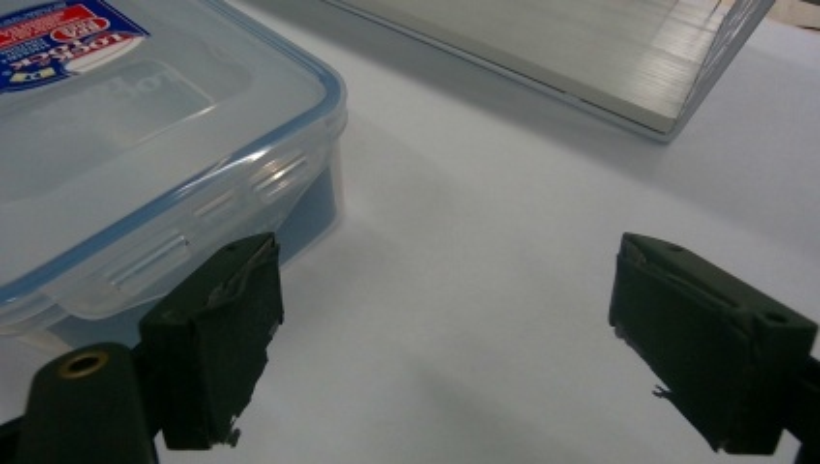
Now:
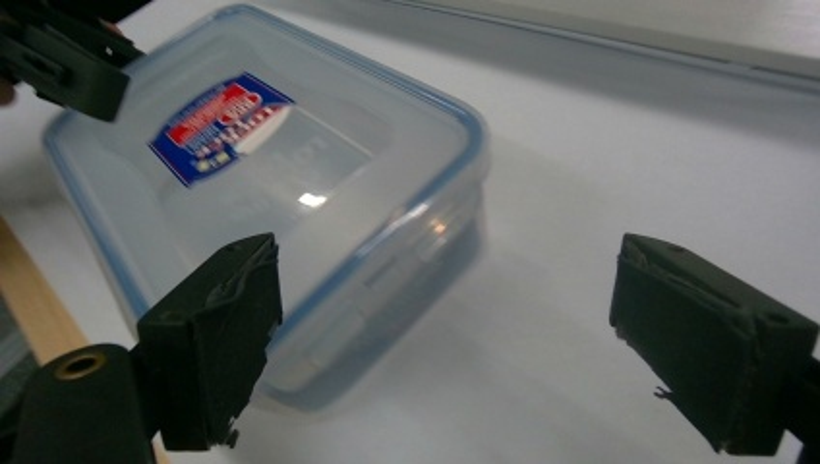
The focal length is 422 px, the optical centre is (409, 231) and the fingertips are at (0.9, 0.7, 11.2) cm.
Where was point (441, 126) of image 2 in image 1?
[301, 81]
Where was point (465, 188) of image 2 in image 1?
[315, 138]
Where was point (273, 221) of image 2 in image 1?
[97, 144]
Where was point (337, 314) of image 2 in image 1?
[157, 241]
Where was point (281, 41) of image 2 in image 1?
out of view
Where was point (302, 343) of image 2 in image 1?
[108, 265]
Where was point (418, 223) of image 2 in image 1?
[261, 163]
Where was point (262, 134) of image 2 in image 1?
[102, 57]
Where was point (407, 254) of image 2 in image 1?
[246, 191]
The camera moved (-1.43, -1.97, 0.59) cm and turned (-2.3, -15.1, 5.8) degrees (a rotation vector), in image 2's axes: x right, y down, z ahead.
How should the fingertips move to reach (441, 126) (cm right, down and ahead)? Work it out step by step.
Same point in image 1: (301, 81)
Lens distortion: small
Without the rotation = (301, 81) rotated by (2.3, 15.1, -5.8) degrees = (399, 73)
Shift in y = 73 - 126 = -53 px
Pixels from centre = 73 - 231 = -158 px
Depth = (focal length * move down - pixels from centre * move ahead) / shift = (422 * (-1.97) - (-158) * 0.59) / (-53) = (-831.34 - (-93.22)) / (-53) = -738.12 / (-53) = 13.9 cm
Right of the camera = (x - centre x) * depth / focal length = (441 - 409) * 13.9 / 422 = 1.1 cm
Down from the camera = (y - centre y) * depth / focal length = (126 - 231) * 13.9 / 422 = -3.5 cm
Offset = (right, down, depth) - fingertips = (1.1, -3.5, 13.9) - (0.9, 0.7, 11.2) = (0.2, -4.2, 2.7) cm
Is that point where the fingertips would close? no
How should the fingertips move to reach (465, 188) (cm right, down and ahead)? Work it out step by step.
Same point in image 1: (315, 138)
Lens distortion: small
Without the rotation = (315, 138) rotated by (2.3, 15.1, -5.8) degrees = (418, 127)
Shift in y = 127 - 188 = -61 px
Pixels from centre = 127 - 231 = -104 px
Depth = (focal length * move down - pixels from centre * move ahead) / shift = (422 * (-1.97) - (-104) * 0.59) / (-61) = (-831.34 - (-61.36)) / (-61) = -769.98 / (-61) = 12.6 cm
Right of the camera = (x - centre x) * depth / focal length = (465 - 409) * 12.6 / 422 = 1.7 cm
Down from the camera = (y - centre y) * depth / focal length = (188 - 231) * 12.6 / 422 = -1.3 cm
Offset = (right, down, depth) - fingertips = (1.7, -1.3, 12.6) - (0.9, 0.7, 11.2) = (0.8, -2.0, 1.4) cm
Is that point where the fingertips would close? no
